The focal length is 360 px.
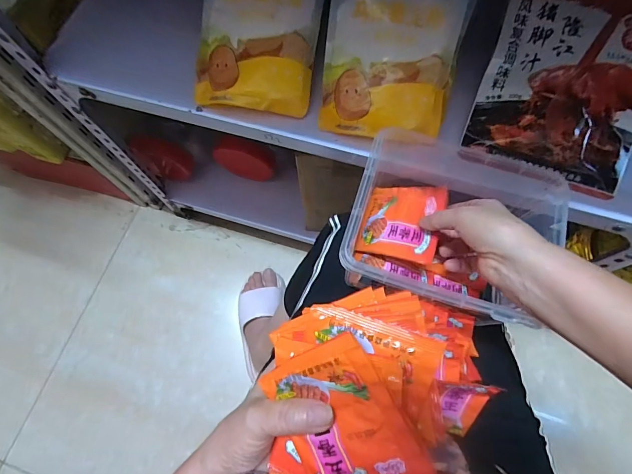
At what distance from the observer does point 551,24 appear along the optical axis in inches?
15.36

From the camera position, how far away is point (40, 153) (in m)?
0.733

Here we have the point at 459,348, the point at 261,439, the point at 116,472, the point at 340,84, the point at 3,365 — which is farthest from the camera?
the point at 3,365

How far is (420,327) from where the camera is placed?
248mm

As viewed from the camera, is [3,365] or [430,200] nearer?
[430,200]

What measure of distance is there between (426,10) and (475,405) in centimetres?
40.8

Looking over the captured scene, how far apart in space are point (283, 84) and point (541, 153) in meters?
0.296

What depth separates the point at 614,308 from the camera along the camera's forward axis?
251 mm

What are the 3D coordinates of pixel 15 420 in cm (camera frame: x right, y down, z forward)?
(-64.3, 39.3, 77.7)

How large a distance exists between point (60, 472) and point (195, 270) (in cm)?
48.2

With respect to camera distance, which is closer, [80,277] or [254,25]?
[254,25]

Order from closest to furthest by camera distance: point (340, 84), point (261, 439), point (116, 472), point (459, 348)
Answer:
point (261, 439) → point (459, 348) → point (340, 84) → point (116, 472)

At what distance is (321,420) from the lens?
22.5 cm

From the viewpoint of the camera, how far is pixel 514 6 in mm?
399

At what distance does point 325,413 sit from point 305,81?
35.1 centimetres

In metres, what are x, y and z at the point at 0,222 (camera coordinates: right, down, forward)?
(-0.819, -0.038, 0.942)

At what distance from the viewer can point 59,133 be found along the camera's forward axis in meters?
0.625

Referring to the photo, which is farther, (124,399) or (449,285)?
(124,399)

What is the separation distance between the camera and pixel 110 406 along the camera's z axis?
0.783 metres

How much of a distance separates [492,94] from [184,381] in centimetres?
78.9

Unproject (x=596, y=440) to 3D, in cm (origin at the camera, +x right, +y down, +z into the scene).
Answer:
(56.3, 40.9, 72.8)

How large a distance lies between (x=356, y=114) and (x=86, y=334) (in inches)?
31.27

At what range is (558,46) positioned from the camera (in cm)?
38.9
